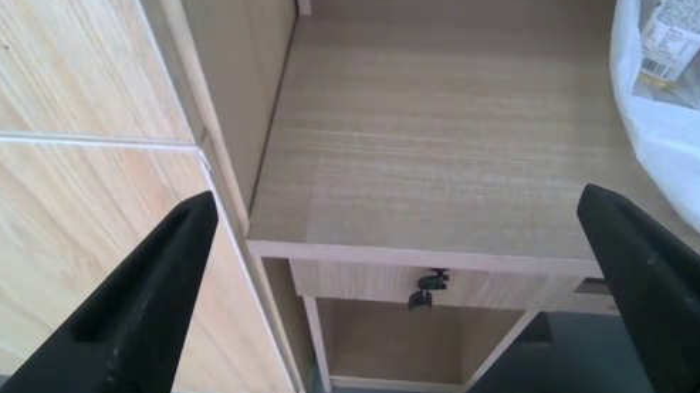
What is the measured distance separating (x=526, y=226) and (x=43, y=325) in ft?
2.064

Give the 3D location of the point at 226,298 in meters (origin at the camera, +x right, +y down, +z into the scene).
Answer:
(-0.135, 0.113, 0.504)

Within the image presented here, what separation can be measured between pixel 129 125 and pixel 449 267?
0.891 feet

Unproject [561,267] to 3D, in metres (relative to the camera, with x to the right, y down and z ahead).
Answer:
(0.182, 0.061, 0.393)

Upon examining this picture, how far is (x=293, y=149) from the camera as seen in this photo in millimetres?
453

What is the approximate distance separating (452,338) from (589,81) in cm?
58.7

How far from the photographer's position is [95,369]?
0.074 meters

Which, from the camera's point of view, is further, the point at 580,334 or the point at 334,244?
the point at 580,334

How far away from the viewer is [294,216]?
0.408 m

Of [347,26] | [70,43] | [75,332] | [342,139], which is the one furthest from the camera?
[347,26]

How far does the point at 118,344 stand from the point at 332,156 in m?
0.377

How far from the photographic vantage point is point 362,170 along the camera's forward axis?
43.9cm

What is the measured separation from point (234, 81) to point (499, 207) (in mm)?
249

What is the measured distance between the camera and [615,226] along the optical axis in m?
0.111

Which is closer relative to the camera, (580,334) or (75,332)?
(75,332)

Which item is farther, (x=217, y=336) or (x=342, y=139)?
(x=217, y=336)

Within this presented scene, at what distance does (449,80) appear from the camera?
0.520 m

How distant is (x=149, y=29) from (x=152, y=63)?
0.071 feet

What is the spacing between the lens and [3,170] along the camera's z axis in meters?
0.340

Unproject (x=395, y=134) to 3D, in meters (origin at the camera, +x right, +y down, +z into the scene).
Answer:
(0.046, -0.062, 0.469)

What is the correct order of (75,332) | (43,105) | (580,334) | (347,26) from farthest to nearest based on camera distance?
(580,334) → (347,26) → (43,105) → (75,332)

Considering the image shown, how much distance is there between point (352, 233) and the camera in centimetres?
39.8

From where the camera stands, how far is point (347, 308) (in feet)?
3.146
